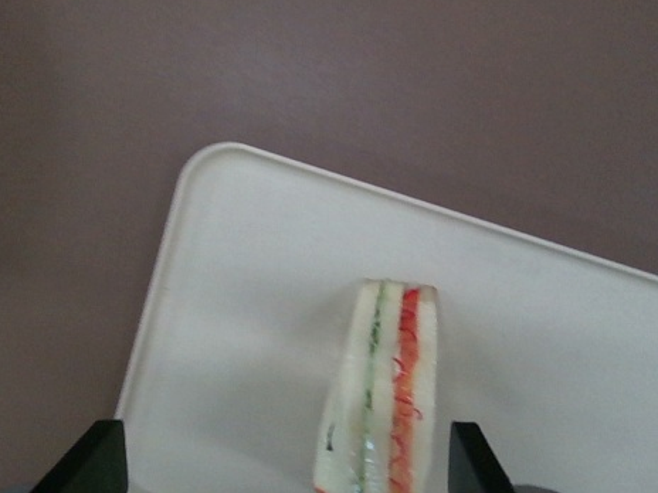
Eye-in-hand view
### Fingertips to the beige tray at pixel 556,346, what's the distance?
9.8 inches

### Is the sandwich at pixel 383,431 on the left or right of the gripper as seen in the photo?
Right

### For the gripper to line up with the sandwich at pixel 383,431, what vertical move in the gripper frame is needed?
2.6 inches down

